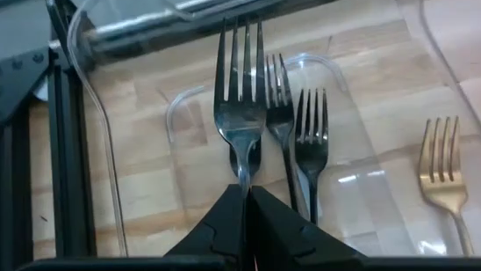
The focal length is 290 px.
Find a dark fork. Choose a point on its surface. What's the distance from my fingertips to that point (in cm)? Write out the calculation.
Where the fingertips would meet: pixel (246, 197), depth ~ 11.0 cm
Dark fork: pixel (312, 141), depth ~ 20.9 cm
Forward = object depth - fingertip depth = 20.9 - 11.0 = 9.9 cm
Right of the fingertips ~ 5.7 cm
Down from the fingertips ~ -2.4 cm
Straight-line distance = sqrt(forward**2 + right**2 + down**2) = sqrt(9.9**2 + 5.7**2 + (-2.4)**2) = 11.7 cm
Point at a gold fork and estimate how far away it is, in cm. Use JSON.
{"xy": [442, 185], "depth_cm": 19.0}
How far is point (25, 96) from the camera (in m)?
0.234
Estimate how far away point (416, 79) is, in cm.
21.3
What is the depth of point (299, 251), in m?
0.060
